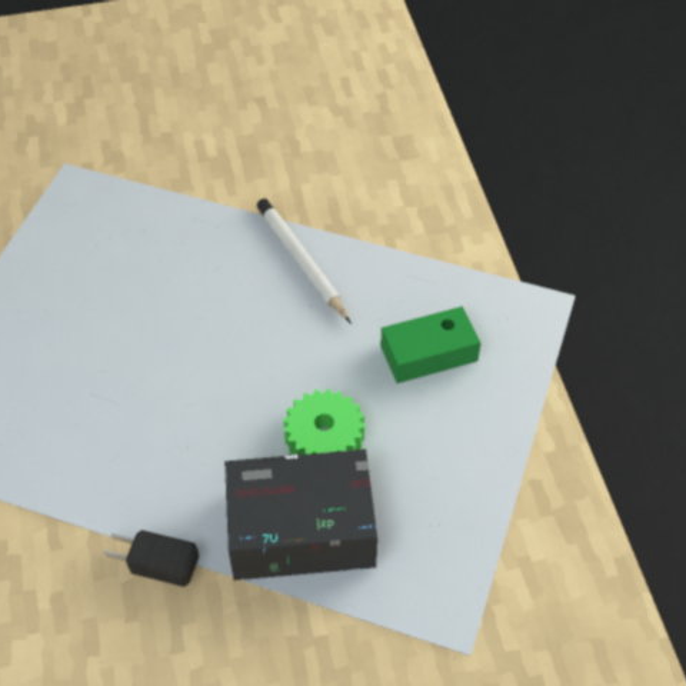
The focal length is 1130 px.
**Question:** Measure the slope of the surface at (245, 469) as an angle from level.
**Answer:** ~0 degrees

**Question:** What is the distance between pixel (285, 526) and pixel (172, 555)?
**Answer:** ~3.0 inches

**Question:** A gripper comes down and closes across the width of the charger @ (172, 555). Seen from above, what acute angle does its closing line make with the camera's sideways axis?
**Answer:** ~75 degrees

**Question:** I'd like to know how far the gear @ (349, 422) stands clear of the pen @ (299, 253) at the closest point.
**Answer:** ~2.7 inches

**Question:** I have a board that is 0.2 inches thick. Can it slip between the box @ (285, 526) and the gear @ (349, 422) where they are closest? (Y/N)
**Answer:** Y

